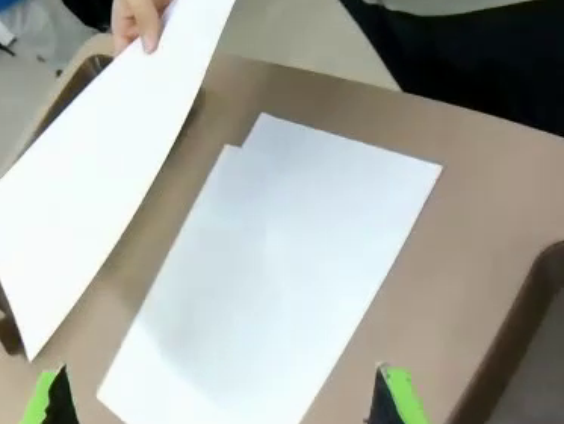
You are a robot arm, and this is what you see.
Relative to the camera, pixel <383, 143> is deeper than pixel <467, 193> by 6.2 cm.
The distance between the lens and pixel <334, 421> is 38.3 cm.
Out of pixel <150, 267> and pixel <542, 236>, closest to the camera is pixel <542, 236>.
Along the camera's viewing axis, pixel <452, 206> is 41.2 cm out.
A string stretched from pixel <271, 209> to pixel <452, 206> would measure 16.8 cm.
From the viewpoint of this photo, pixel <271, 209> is 50.1 cm away.
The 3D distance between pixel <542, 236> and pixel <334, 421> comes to 20.2 cm.
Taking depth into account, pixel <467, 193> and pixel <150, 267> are 32.2 cm apart.
